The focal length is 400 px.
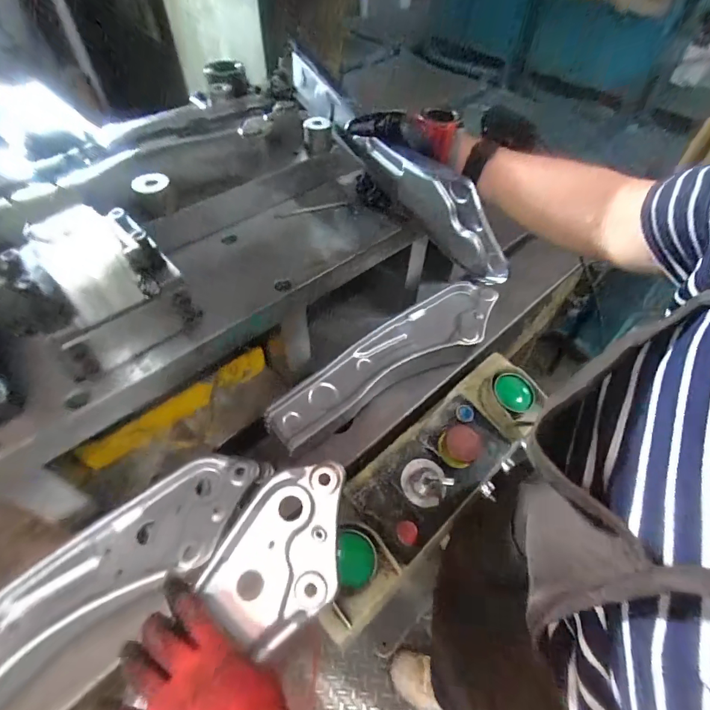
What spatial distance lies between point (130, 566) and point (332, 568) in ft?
0.777

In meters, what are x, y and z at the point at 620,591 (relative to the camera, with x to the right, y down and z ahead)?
(0.131, 0.116, 0.199)

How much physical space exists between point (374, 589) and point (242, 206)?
0.543m

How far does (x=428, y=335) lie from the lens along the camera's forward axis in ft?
2.241

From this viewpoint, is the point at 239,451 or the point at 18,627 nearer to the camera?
the point at 18,627

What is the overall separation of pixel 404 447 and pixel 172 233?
44.7 centimetres

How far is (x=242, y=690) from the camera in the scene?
30.7 cm

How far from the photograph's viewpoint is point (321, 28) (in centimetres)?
69.8

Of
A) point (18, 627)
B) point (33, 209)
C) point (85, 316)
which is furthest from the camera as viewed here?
point (33, 209)

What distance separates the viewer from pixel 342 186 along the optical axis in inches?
25.34

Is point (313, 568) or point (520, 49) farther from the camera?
point (520, 49)

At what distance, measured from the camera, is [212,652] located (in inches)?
12.70

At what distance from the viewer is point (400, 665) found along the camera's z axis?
3.428ft

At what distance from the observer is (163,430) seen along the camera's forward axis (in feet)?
1.846

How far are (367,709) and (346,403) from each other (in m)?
0.909

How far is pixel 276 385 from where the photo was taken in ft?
2.078

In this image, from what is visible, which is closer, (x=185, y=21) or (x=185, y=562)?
(x=185, y=562)

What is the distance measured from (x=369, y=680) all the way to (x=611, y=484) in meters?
1.104

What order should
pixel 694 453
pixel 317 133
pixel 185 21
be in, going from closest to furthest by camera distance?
1. pixel 694 453
2. pixel 317 133
3. pixel 185 21

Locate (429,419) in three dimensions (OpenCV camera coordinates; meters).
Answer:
(0.122, 0.105, 0.657)

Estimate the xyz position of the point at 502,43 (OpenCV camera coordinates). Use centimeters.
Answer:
(18.1, -38.3, 49.8)

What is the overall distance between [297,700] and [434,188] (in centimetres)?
121.6

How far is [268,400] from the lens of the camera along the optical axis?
2.066ft
